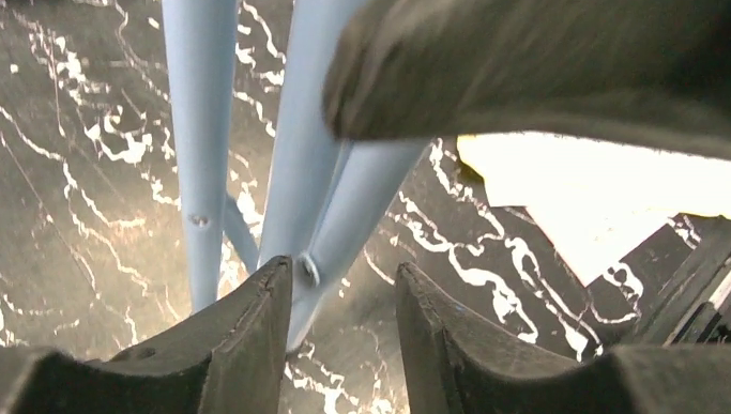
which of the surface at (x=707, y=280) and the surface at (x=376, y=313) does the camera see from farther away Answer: surface at (x=707, y=280)
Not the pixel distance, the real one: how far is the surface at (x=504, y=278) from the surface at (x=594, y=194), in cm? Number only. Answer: 12.9
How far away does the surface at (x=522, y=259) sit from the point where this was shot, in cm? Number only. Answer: 35.9
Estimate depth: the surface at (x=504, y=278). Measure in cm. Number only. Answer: 34.7
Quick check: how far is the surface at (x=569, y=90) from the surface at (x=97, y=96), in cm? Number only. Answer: 34.1
